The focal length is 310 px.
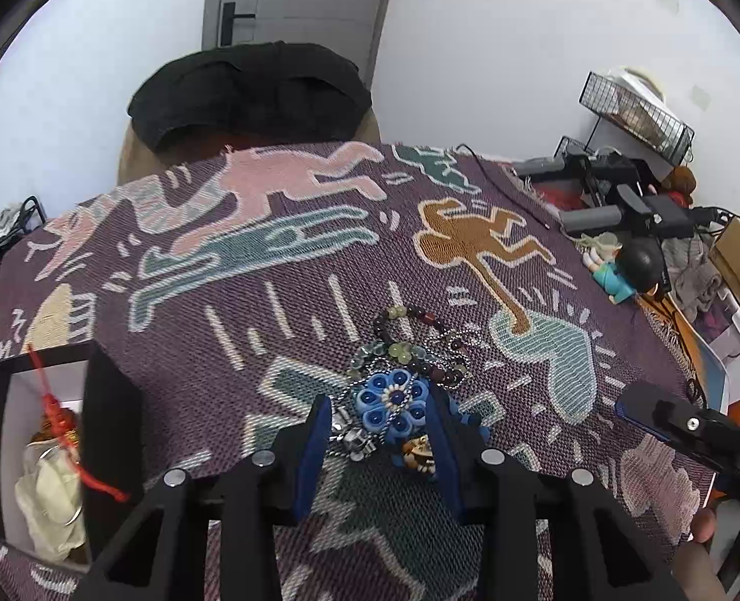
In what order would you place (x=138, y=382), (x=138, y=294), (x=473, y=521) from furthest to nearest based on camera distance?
1. (x=138, y=294)
2. (x=138, y=382)
3. (x=473, y=521)

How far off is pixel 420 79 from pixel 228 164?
1.19m

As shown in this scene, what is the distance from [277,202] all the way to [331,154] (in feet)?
0.38

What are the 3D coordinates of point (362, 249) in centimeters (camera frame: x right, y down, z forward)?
(-0.7, -4.4, 26.5)

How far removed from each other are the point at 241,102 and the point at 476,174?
0.43 m

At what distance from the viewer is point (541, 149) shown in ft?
2.48

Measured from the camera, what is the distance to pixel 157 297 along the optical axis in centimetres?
20.1

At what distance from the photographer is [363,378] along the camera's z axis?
0.18m

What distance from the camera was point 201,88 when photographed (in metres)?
0.37

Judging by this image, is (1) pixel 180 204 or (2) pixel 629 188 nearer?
(1) pixel 180 204

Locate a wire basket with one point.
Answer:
(635,113)

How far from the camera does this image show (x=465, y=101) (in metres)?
0.94

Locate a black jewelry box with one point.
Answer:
[54,438]

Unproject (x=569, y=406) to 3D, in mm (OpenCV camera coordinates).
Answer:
(152, 78, 188)

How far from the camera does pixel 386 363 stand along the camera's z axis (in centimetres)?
18.2

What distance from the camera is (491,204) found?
37.6cm

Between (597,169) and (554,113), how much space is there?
0.49 metres

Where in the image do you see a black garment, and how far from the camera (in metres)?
(249, 93), 0.437 metres

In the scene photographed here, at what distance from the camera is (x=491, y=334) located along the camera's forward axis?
0.23 metres

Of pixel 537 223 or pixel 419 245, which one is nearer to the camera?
pixel 419 245
